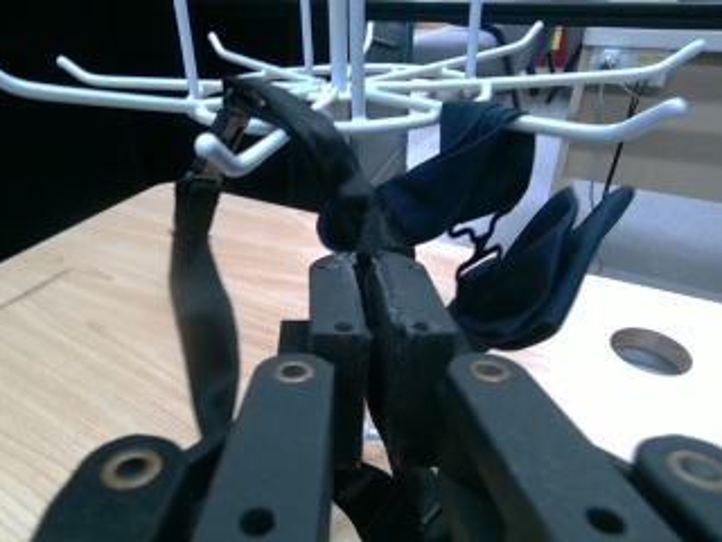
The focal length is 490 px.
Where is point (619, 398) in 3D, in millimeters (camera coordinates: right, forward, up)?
(161, 319, -80)

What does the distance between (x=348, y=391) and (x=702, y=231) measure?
2.100 metres

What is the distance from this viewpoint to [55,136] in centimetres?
105.2

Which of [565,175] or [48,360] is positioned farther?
[565,175]

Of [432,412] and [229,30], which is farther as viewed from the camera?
[229,30]

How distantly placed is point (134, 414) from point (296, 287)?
6.52 inches

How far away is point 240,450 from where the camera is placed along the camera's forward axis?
0.056 metres

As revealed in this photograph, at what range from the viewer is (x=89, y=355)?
345 mm

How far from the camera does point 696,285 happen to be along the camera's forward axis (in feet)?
5.045

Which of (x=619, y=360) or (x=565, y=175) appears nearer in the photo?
(x=619, y=360)

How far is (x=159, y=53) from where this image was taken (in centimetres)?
125.9

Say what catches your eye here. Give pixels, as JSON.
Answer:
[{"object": "rack hook", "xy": [231, 154]}]

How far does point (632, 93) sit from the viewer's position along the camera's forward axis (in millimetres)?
1229

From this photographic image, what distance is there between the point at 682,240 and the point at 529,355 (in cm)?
171.9

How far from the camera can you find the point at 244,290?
415mm

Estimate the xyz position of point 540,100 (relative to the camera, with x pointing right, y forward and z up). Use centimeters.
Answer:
(114.9, 324.9, 109.9)

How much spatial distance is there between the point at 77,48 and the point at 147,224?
0.808m

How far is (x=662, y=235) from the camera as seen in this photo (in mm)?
1786
